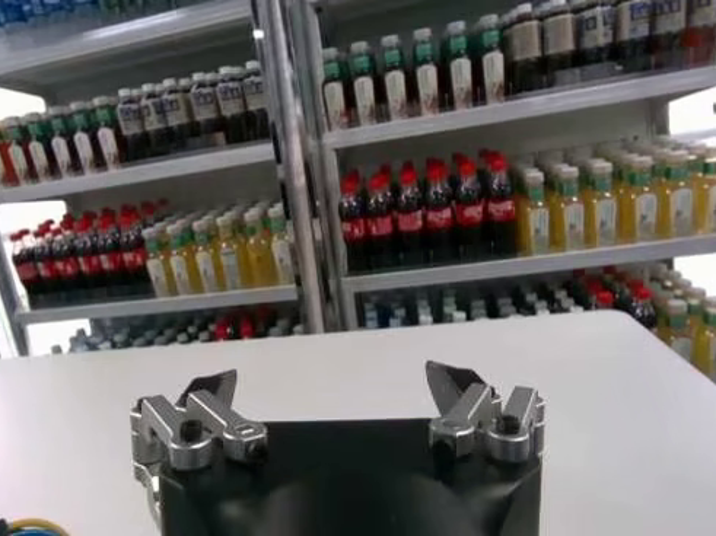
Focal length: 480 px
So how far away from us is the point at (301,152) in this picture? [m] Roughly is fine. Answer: About 1.07 metres
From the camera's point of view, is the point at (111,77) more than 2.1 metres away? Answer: No
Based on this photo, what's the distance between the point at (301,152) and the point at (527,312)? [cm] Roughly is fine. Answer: About 69 centimetres
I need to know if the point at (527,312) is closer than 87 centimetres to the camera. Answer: No
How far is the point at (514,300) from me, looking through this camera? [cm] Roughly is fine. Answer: About 133 centimetres
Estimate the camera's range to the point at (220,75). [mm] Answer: About 1191 millimetres
